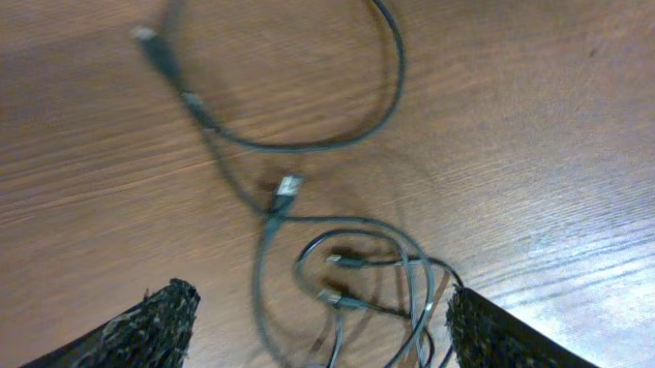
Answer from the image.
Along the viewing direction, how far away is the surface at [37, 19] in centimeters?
21.4
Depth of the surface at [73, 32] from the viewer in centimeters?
21.6
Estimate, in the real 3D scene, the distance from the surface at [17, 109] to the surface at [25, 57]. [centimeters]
3.4
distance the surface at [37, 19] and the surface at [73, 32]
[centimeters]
2.3
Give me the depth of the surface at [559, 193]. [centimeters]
23.9
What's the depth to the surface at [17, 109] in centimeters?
21.6
